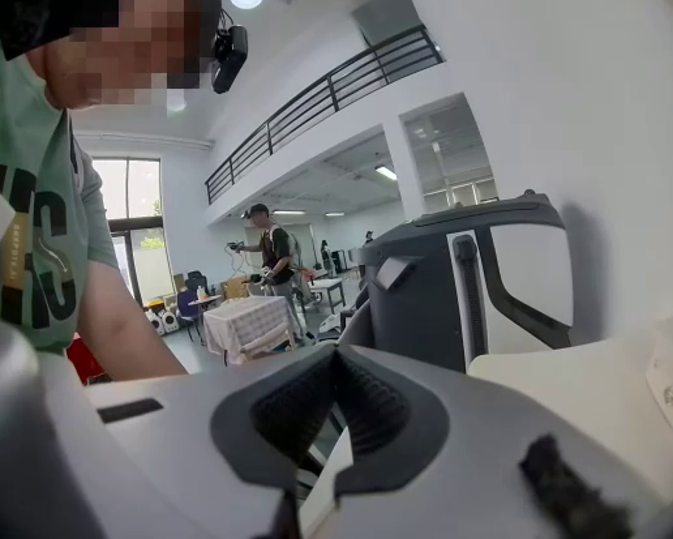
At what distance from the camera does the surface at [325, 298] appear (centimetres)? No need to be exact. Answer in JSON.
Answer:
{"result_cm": 335}
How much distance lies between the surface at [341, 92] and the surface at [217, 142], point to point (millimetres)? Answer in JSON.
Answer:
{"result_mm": 3593}
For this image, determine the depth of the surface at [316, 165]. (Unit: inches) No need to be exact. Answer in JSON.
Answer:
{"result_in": 124}
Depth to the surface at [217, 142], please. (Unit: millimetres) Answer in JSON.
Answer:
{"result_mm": 3960}
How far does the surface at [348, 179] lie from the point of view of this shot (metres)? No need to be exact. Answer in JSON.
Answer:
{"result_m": 4.06}
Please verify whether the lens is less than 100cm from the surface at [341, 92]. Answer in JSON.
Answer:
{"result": false}
